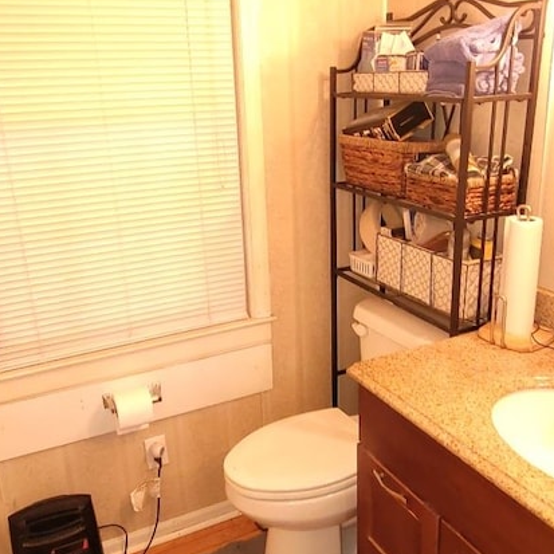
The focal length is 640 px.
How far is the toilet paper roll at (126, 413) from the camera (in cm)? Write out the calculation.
Endpoints: (104, 408), (155, 397)
True size ~ 16.3 cm
Apparent size = sqrt((155 - 104)**2 + (408 - 397)**2) = 52 px
Distance = focal length * true size / apparent size = 640 * 16.3 / 52 = 200.6 cm
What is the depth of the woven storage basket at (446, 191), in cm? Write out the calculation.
Endpoints: (404, 189), (516, 193)
True size ~ 28.5 cm
Apparent size = sqrt((516 - 404)**2 + (193 - 189)**2) = 112 px
Distance = focal length * true size / apparent size = 640 * 28.5 / 112 = 162.9 cm
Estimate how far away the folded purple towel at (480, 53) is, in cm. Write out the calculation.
Endpoints: (423, 56), (523, 56)
True size ~ 24.3 cm
Apparent size = 523 - 423 = 100 px
Distance = focal length * true size / apparent size = 640 * 24.3 / 100 = 155.5 cm
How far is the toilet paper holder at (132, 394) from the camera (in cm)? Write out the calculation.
Endpoints: (103, 406), (162, 391)
True size ~ 19.0 cm
Apparent size = sqrt((162 - 103)**2 + (406 - 391)**2) = 61 px
Distance = focal length * true size / apparent size = 640 * 19.0 / 61 = 199.3 cm
